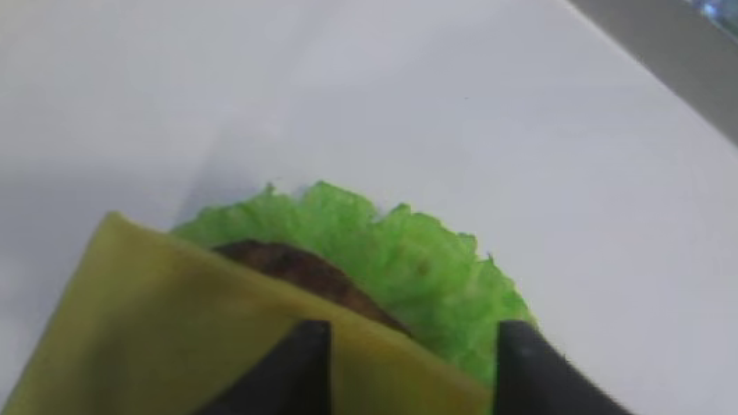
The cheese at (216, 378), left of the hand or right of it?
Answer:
left
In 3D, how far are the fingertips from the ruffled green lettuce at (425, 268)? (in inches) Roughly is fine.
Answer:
2
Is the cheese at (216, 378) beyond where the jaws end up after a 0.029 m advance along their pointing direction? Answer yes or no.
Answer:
No
